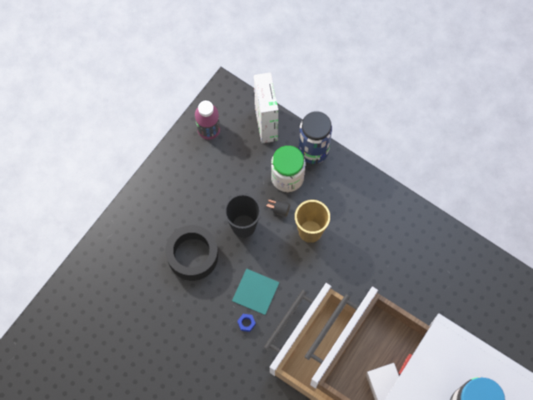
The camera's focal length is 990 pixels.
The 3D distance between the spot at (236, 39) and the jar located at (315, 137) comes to 1.1 m.
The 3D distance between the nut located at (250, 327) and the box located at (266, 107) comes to 0.4 m.
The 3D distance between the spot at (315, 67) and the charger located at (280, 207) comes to 1.0 m.
